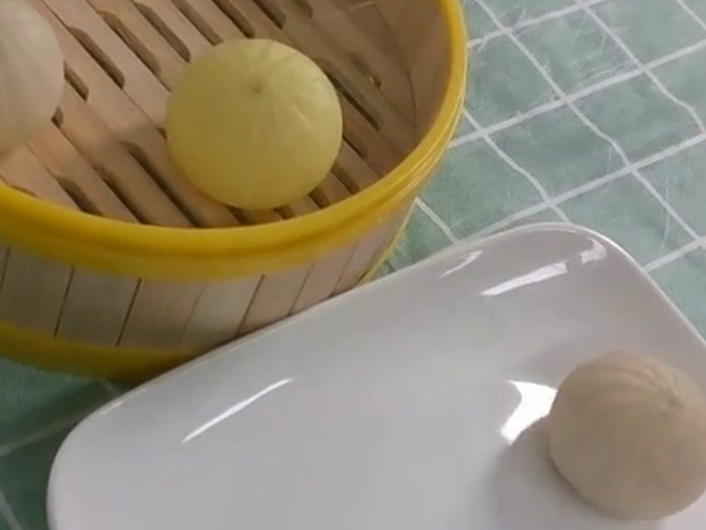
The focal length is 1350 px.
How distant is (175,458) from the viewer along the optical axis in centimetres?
38.1

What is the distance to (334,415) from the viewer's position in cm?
41.5

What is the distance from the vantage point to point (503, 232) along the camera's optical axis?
1.503 feet

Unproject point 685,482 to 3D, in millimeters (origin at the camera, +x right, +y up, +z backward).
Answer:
(99, -65, -412)

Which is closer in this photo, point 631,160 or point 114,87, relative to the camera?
point 114,87

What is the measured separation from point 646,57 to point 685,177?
0.07 meters

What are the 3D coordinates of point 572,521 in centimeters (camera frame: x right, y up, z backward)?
(6.8, -8.0, -42.4)

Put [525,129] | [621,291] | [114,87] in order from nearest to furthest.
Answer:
[114,87]
[621,291]
[525,129]

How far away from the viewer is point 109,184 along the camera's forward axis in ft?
1.38

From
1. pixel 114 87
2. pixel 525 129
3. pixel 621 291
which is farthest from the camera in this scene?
pixel 525 129

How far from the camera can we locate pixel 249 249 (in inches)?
14.64

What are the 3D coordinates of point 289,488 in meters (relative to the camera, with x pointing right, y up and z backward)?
(-0.019, -0.066, -0.395)

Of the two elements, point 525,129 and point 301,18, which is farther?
point 525,129

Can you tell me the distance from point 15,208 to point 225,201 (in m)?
0.09

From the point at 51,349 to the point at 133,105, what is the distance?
92 mm

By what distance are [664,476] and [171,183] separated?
0.17m

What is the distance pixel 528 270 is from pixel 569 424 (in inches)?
2.58

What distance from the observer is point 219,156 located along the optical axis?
0.41 meters

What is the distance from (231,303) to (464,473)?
9.3cm

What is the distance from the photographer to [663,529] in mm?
434

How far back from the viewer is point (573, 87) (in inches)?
22.11

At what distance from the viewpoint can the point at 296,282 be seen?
399 millimetres
